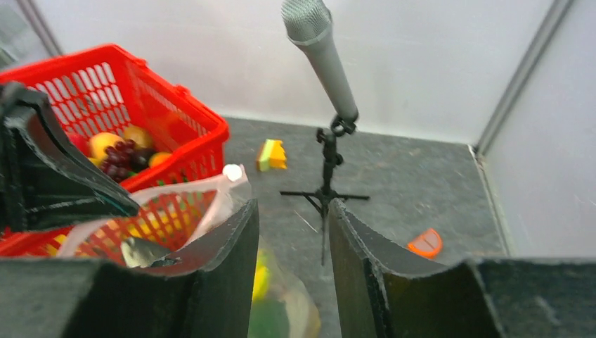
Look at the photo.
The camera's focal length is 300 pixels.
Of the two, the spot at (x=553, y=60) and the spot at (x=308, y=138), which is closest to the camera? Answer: The spot at (x=553, y=60)
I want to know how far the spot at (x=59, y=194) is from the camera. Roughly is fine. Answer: About 0.24m
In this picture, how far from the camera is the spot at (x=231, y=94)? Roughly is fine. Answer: About 0.85m
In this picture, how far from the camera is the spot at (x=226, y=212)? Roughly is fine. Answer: About 0.27m
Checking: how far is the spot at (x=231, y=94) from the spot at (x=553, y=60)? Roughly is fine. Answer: About 0.72m
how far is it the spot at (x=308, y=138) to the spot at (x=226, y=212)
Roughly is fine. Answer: About 0.55m
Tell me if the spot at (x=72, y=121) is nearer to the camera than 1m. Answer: Yes
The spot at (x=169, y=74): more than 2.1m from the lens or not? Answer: No
